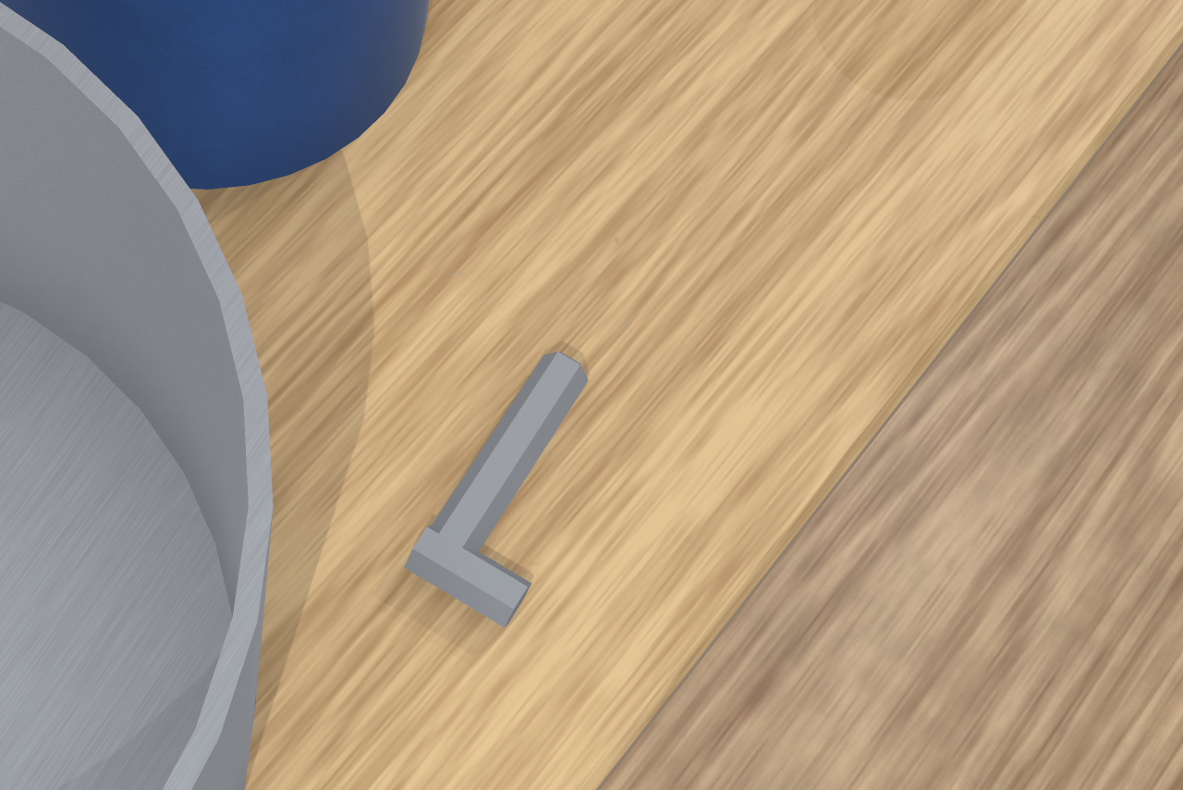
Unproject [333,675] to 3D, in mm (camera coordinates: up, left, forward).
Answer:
(-47, 43, 340)

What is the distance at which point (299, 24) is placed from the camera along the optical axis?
1.094ft

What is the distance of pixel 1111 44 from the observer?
417 millimetres

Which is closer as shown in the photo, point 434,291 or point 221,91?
point 221,91

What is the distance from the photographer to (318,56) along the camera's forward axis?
346mm

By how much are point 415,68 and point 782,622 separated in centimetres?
97.6

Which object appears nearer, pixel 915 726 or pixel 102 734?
pixel 102 734

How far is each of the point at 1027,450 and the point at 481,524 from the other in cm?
110.8

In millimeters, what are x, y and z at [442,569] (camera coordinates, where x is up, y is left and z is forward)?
(-29, 25, 342)

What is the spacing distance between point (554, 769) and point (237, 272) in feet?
0.35

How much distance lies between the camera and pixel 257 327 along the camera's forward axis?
1.193 feet

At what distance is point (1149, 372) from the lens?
1447 mm

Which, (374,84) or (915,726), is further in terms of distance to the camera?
(915,726)

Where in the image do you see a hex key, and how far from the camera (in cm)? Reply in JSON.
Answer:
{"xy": [493, 493], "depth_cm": 34.9}

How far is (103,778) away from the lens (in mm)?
324

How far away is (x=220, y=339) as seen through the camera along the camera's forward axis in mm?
268

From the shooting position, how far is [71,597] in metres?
0.34

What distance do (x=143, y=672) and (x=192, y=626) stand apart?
0.036 feet
